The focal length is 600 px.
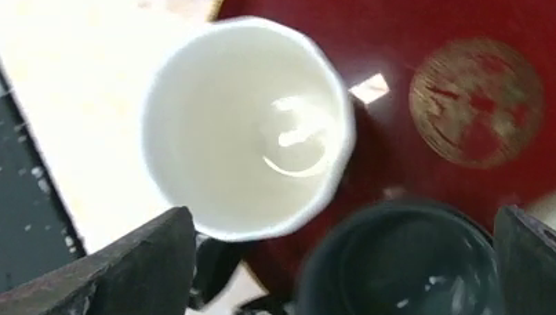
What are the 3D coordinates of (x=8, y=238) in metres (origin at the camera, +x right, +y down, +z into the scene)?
(-0.158, 0.048, 0.379)

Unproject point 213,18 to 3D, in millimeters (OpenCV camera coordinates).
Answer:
(-34, -75, 327)

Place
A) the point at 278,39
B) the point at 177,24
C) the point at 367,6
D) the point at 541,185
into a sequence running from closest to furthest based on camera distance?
1. the point at 278,39
2. the point at 541,185
3. the point at 367,6
4. the point at 177,24

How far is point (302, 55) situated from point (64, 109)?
206 millimetres

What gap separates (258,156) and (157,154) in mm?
39

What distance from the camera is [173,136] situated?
0.239 metres

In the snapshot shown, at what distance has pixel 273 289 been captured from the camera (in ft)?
1.044

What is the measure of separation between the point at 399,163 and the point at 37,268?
222 millimetres

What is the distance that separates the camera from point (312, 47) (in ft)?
0.715

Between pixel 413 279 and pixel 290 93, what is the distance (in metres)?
0.141

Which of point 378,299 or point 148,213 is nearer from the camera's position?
point 378,299

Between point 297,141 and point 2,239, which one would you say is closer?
point 297,141

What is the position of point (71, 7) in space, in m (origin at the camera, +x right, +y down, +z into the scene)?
(-0.123, -0.091, 0.376)

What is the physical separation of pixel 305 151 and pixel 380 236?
108 mm

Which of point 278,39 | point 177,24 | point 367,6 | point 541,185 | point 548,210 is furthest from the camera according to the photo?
point 177,24

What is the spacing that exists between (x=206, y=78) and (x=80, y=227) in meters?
0.177

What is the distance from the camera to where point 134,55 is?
36.6 centimetres

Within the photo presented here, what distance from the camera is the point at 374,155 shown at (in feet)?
1.075

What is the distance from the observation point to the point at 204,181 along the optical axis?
0.779ft

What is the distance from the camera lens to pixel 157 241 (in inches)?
4.96

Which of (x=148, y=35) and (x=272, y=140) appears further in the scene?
(x=148, y=35)

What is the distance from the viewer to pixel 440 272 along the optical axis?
0.311 meters

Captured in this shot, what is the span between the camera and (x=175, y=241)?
5.45 inches
